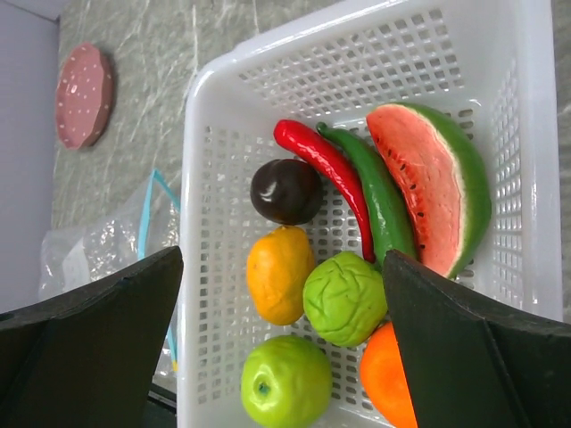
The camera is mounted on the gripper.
Where along the depth axis is the spot at pixel (48, 247), counting from the camera? Roughly is fine.
=> Approx. 0.48 m.
Next, the distance between the spot at pixel (48, 247) and the spot at pixel (319, 299). Roughly is fine.
=> Approx. 0.42 m.
Is it the case that the spot at pixel (416, 158) is closer to the camera than the spot at pixel (227, 205)? (Y/N)
=> Y.
please estimate depth for the spot at pixel (357, 84)
Roughly is fine.
=> Approx. 0.28 m.
Estimate depth: the spot at pixel (169, 275). Roughly is fine.
=> Approx. 0.13 m.
From where this photo was taken, how far away is the spot at pixel (300, 34)? Roughly is fine.
=> Approx. 0.24 m.
Tell me how far into the scene the spot at pixel (319, 299) sits, measured from the camera. Roughly is fine.
=> Approx. 0.26 m.
